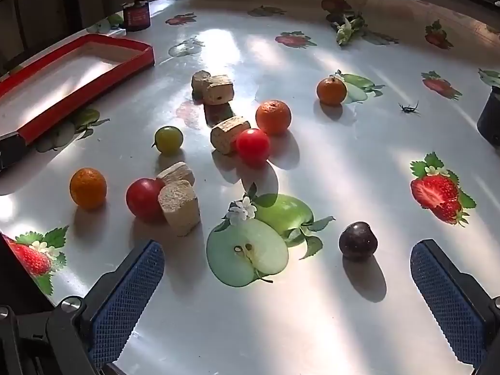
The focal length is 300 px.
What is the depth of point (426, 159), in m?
0.30
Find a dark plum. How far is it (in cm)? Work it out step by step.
Position in the image: (357, 241)
Opposite edges: (341, 252), (373, 233)
Apparent span = sqrt((373 - 341)^2 + (252 - 233)^2) = 37 px
True span: about 2.6 cm
Distance = focal length * true span / apparent span = 300 * 2.6 / 37 = 21.1 cm
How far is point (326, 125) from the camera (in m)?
0.33
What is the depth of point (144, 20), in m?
0.53
